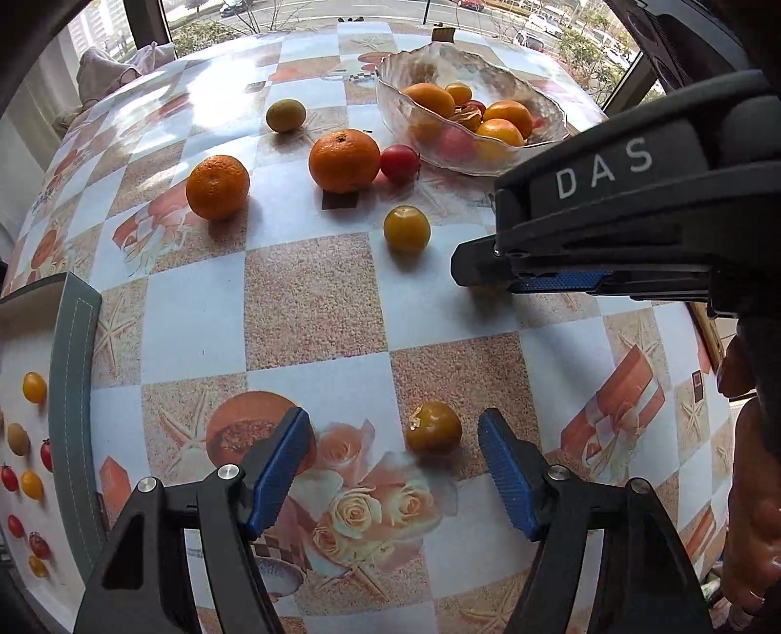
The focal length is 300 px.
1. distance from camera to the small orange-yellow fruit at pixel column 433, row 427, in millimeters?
107 millimeters
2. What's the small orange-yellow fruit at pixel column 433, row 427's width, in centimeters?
2.2 centimeters
